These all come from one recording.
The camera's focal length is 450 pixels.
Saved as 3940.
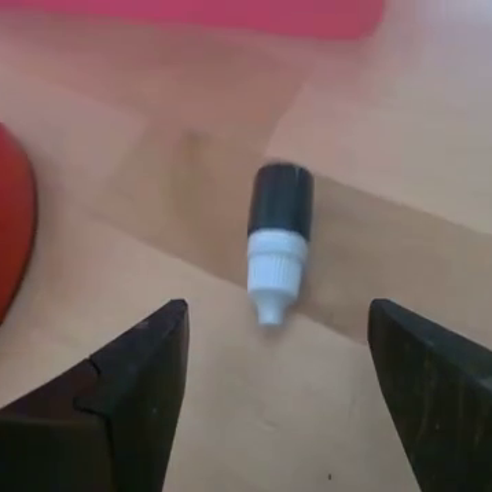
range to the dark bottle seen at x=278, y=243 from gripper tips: 2.5 centimeters
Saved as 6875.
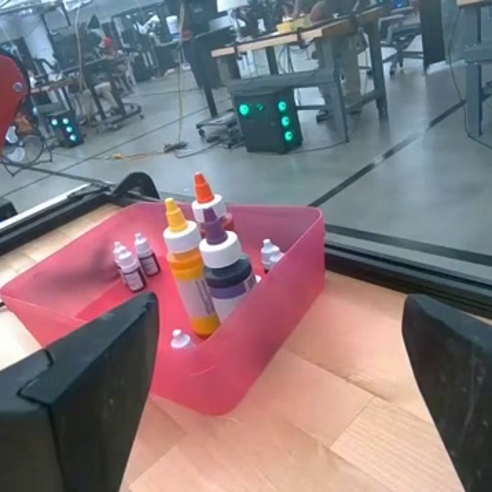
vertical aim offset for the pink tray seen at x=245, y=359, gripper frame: Down: 12.3 centimeters
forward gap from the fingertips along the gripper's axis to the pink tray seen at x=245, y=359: 16.5 centimeters
